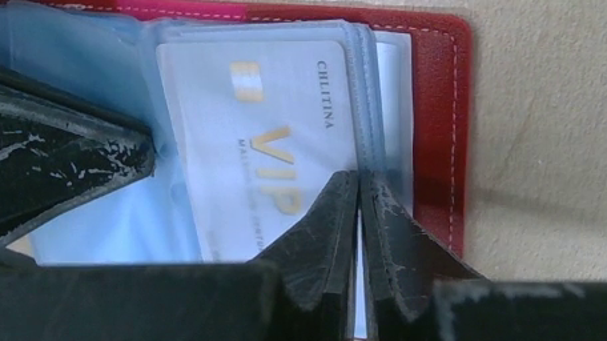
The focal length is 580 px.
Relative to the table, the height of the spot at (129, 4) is 0 cm.
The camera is 13 cm above the table.
